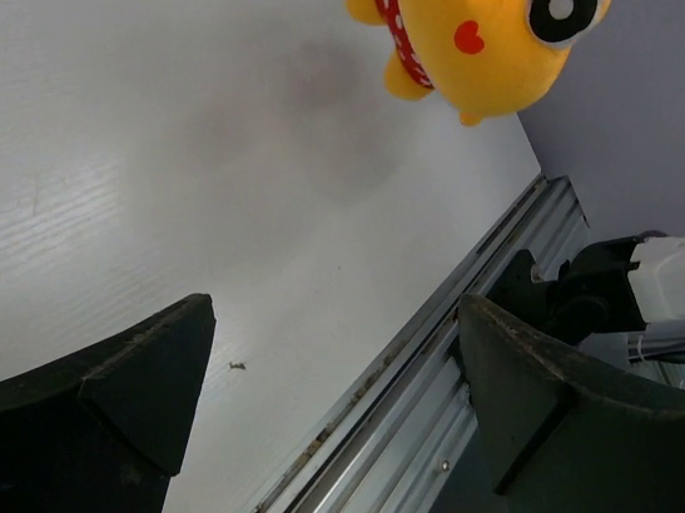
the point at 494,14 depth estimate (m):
0.212
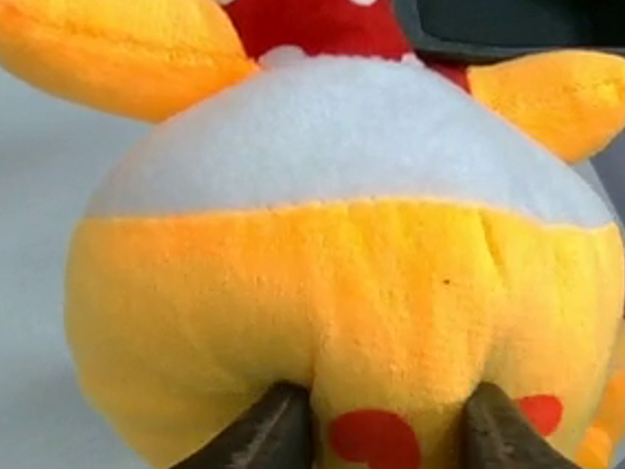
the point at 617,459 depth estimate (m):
0.600
